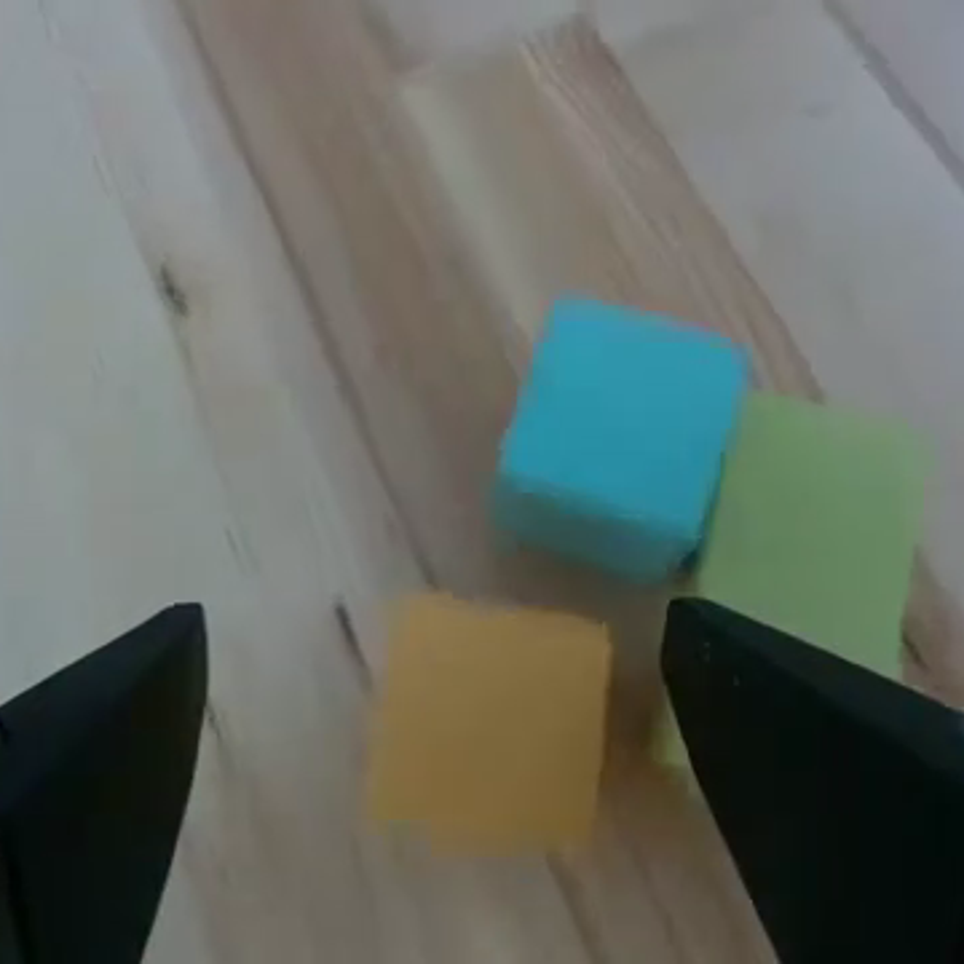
**Question:** For the cyan cube at (x=619, y=437) to end up at the green block at (x=807, y=536), does it shift right or left? Format: JSON
**Answer:** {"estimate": "right"}

**Question:** To bring the orange cube at (x=488, y=710) to the green block at (x=807, y=536), is the motion to the right or to the left in the image? Format: JSON
**Answer:** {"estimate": "right"}

**Question:** To get the orange cube at (x=488, y=710) to the cyan cube at (x=619, y=437), which way does it have to go in the frame: down or up? Format: JSON
**Answer:** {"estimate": "up"}

**Question:** Does the orange cube at (x=488, y=710) come in wider than 7cm? Format: JSON
**Answer:** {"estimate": false}

